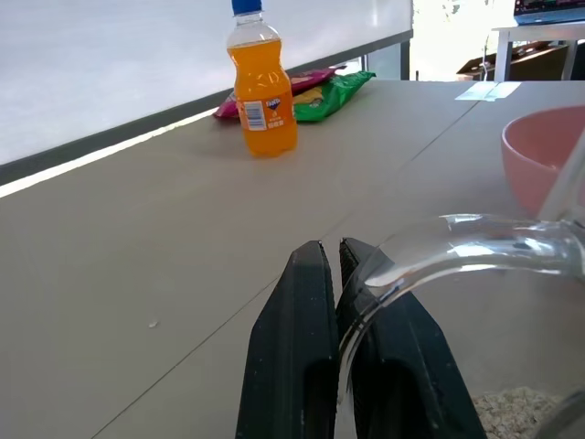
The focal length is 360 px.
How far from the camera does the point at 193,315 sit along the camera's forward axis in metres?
0.21

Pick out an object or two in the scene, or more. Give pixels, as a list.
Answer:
- pink bowl [548,155]
- glass [456,241]

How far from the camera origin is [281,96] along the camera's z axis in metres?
0.39

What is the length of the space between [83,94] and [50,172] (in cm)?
13.8

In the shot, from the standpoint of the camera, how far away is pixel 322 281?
74mm

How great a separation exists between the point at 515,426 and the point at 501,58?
134.8cm

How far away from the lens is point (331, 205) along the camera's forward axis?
0.989ft

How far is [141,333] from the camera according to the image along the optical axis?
20.7 centimetres

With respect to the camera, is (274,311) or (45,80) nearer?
(274,311)

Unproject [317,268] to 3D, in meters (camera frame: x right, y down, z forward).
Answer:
(0.006, 0.010, 0.078)

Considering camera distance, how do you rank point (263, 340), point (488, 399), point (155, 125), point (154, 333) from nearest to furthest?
point (263, 340) → point (488, 399) → point (154, 333) → point (155, 125)

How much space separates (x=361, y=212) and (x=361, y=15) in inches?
42.75

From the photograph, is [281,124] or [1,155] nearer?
[281,124]

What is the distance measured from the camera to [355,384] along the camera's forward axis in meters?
0.07

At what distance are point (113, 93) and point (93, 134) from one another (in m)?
0.08

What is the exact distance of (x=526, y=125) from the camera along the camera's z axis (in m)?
0.24

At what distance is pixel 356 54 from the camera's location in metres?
1.14

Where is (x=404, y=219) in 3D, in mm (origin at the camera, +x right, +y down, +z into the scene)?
(81, -1, 259)
